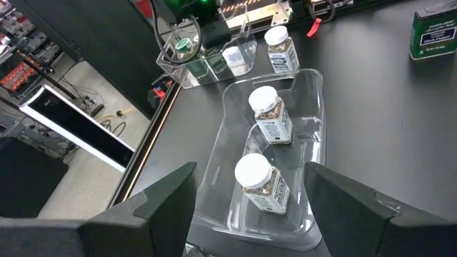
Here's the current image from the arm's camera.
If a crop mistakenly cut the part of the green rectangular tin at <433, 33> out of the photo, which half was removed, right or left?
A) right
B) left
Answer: A
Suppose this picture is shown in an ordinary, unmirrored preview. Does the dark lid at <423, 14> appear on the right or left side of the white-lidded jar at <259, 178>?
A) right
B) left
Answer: A
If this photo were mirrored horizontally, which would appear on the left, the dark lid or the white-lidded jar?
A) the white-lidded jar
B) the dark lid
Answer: B
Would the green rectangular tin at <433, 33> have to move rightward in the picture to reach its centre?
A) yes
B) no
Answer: B
